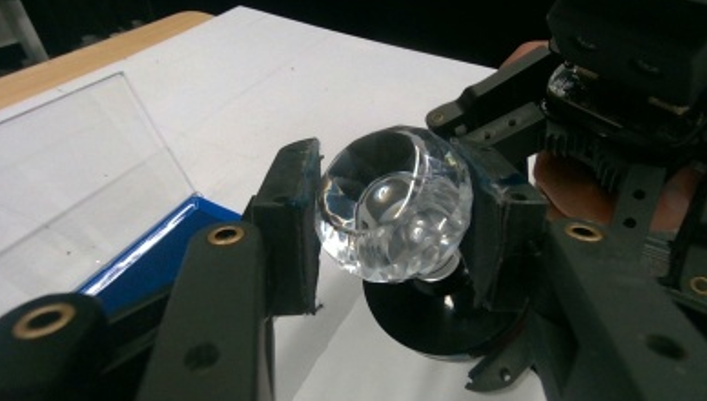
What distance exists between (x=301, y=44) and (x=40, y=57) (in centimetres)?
148.2

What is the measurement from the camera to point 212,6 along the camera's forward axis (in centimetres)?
107.3

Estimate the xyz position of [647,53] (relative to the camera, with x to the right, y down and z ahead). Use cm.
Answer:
(7.5, -3.7, 9.8)

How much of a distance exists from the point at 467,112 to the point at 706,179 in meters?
0.08

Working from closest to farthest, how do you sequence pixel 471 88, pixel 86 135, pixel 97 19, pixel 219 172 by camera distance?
pixel 471 88
pixel 86 135
pixel 219 172
pixel 97 19

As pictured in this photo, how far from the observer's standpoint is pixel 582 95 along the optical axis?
0.435 feet

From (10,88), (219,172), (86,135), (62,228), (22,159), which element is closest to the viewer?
(22,159)

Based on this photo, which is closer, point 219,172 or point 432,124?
point 432,124

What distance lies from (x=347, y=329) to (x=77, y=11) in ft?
6.98

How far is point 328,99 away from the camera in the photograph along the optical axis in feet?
1.29

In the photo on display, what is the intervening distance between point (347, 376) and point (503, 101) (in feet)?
0.48

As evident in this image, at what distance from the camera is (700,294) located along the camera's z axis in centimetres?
9.8

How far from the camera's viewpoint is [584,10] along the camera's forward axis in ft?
0.34

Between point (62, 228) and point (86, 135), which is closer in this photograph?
point (86, 135)

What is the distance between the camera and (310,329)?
0.21 metres

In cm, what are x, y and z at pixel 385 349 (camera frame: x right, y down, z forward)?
(1.7, 7.8, 20.7)

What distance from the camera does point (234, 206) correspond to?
0.28m

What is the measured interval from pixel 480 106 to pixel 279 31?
1.388 ft

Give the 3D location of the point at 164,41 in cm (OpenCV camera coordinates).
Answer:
(-21.9, -18.6, 46.5)

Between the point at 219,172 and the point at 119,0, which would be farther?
the point at 119,0

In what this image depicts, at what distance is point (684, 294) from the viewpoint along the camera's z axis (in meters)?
0.10

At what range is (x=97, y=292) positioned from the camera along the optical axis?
0.20 meters

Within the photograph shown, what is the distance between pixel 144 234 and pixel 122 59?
0.29 meters
